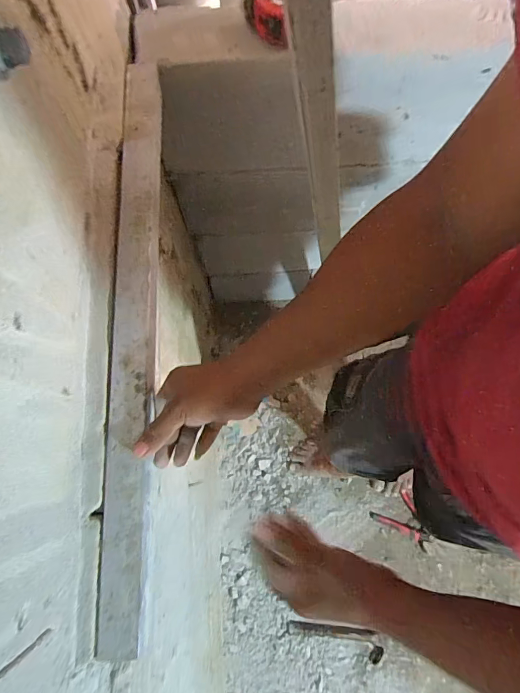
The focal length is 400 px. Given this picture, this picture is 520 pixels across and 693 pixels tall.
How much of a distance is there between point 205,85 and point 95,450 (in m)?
0.49

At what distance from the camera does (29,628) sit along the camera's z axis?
0.25 meters

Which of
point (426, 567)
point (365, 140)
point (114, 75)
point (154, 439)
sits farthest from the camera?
point (426, 567)

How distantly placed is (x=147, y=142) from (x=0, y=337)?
330 millimetres

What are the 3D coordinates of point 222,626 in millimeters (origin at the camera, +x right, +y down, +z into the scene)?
(-99, 744, 1072)

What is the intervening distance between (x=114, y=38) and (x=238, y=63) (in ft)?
0.49

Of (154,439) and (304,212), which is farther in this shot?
(304,212)

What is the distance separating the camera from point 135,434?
0.38 metres

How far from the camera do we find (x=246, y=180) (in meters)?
0.74

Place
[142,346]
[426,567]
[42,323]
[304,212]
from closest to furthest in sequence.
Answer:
1. [42,323]
2. [142,346]
3. [304,212]
4. [426,567]

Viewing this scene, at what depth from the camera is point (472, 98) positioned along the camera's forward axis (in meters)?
0.60

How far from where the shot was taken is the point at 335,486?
3.853 feet

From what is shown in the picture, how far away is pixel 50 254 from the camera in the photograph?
0.995 ft

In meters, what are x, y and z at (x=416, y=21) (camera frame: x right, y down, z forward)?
(0.208, -0.431, 0.536)

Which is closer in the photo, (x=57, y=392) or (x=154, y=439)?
(x=57, y=392)

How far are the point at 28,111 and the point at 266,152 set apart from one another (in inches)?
18.01

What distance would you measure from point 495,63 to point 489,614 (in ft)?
2.11

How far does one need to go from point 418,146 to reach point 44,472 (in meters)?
0.72

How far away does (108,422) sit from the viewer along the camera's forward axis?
392 mm

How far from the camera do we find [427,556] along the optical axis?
1.13 m

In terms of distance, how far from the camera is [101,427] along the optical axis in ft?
1.27

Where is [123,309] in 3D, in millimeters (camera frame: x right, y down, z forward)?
(-140, -38, 415)
